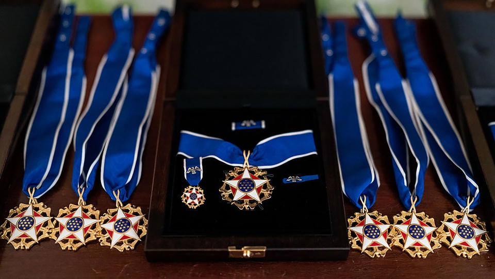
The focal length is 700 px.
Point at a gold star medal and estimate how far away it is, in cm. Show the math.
Location: (76, 225)
Edge pixels: (61, 247), (92, 204)
Size in the image = √((92 - 61)² + (247 - 204)²) = 53 px
Real size ≈ 5.4 cm
Distance = focal length × real size / size in the image = 700 × 5.4 / 53 = 71.3 cm
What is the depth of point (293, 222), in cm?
70.3
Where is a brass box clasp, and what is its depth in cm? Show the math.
Location: (247, 251)
Edge pixels: (228, 252), (266, 251)
Size in the image = √((266 - 228)² + (252 - 251)²) = 38 px
Real size ≈ 3.7 cm
Distance = focal length × real size / size in the image = 700 × 3.7 / 38 = 68.2 cm
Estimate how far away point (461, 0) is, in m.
0.92
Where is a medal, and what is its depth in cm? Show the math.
Location: (443, 151)
Edge pixels: (399, 14), (474, 254)
Size in the image = √((474 - 399)² + (254 - 14)²) = 251 px
Real size ≈ 27.9 cm
Distance = focal length × real size / size in the image = 700 × 27.9 / 251 = 77.8 cm
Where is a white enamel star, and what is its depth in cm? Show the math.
Location: (30, 228)
Edge pixels: (9, 238), (50, 217)
Size in the image = √((50 - 9)² + (238 - 217)²) = 46 px
Real size ≈ 4.9 cm
Distance = focal length × real size / size in the image = 700 × 4.9 / 46 = 74.6 cm
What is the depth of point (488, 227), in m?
0.73
